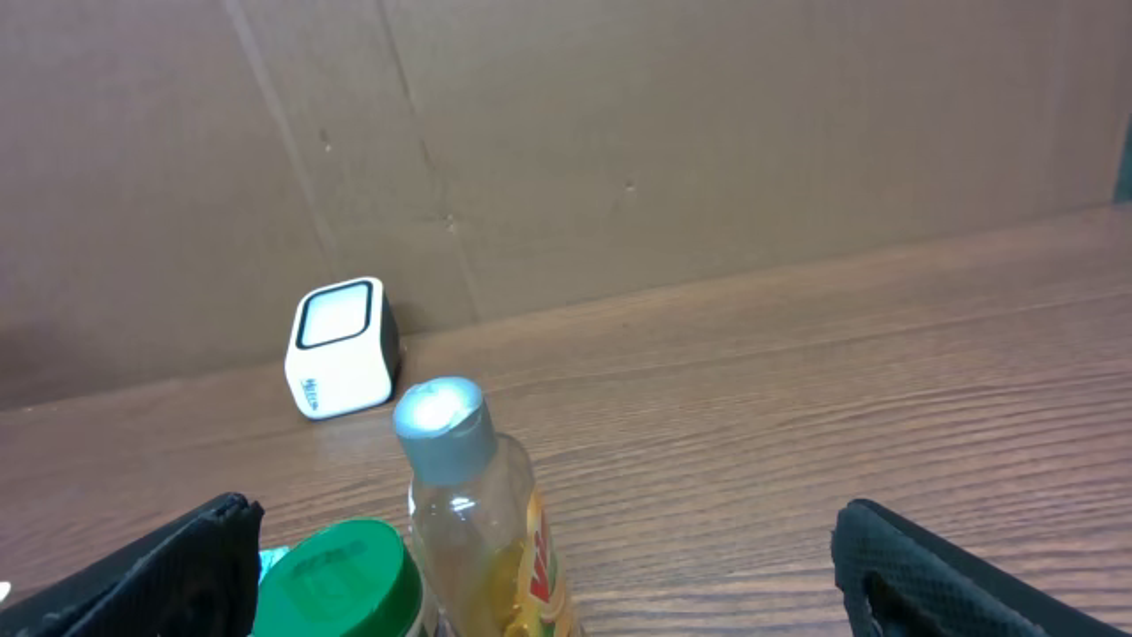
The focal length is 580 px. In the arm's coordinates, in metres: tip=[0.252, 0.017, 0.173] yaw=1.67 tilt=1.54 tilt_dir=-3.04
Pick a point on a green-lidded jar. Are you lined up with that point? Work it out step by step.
Green-lidded jar: at (344, 590)
Spot straight below the gripper: below the image
Offset right in the image ≈ -0.115 m
Offset up in the image ≈ 0.089 m
Image right, in the arm's axes = (cos(yaw), sin(yaw)) = (cos(1.67), sin(1.67)) = (-0.099, 0.995)
Image up, in the arm's axes = (-sin(yaw), cos(yaw)) = (-0.995, -0.099)
Move = offset right × image right + offset up × image up = -0.115 × (-0.099, 0.995) + 0.089 × (-0.995, -0.099) = (-0.077, -0.123) m
Goal = tip + move = (0.252, 0.017) + (-0.077, -0.123) = (0.175, -0.106) m
Distance to move = √((-0.077)² + (-0.123)²) = 0.145 m
Lined up (within 0.02 m)? 0.145 ≥ 0.02, so no
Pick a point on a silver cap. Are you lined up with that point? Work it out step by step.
Silver cap: at (443, 418)
Spot straight below the gripper: below the image
Offset right in the image ≈ -0.045 m
Offset up in the image ≈ 0.080 m
Image right, in the arm's axes = (cos(yaw), sin(yaw)) = (cos(1.67), sin(1.67)) = (-0.099, 0.995)
Image up, in the arm's axes = (-sin(yaw), cos(yaw)) = (-0.995, -0.099)
Move = offset right × image right + offset up × image up = -0.045 × (-0.099, 0.995) + 0.080 × (-0.995, -0.099) = (-0.075, -0.053) m
Goal = tip + move = (0.252, 0.017) + (-0.075, -0.053) = (0.177, -0.036) m
Distance to move = √((-0.075)² + (-0.053)²) = 0.092 m
Lined up (within 0.02 m)? 0.092 ≥ 0.02, so no
